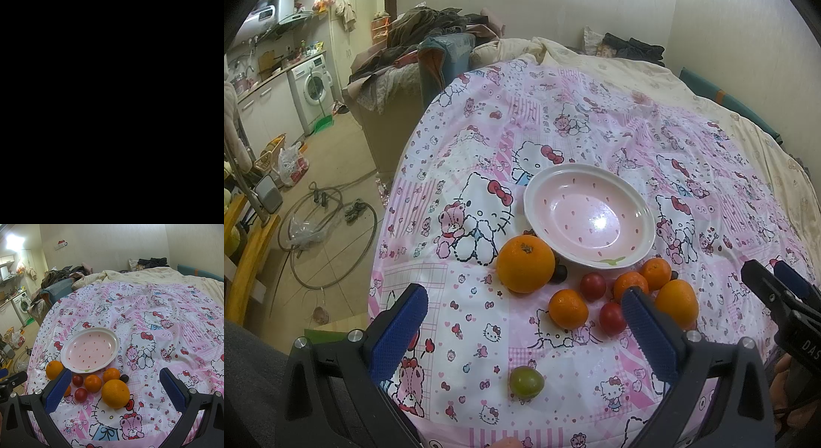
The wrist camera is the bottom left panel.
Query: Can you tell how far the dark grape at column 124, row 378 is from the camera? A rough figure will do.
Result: 24 cm.
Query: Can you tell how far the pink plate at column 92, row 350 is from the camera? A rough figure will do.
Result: 35 cm.
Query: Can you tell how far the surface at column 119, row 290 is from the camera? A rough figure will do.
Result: 72 cm.
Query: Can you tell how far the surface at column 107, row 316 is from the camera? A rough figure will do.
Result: 47 cm.
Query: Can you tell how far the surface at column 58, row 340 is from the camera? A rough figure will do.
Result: 39 cm.
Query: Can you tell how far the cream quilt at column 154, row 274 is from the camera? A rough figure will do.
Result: 105 cm.
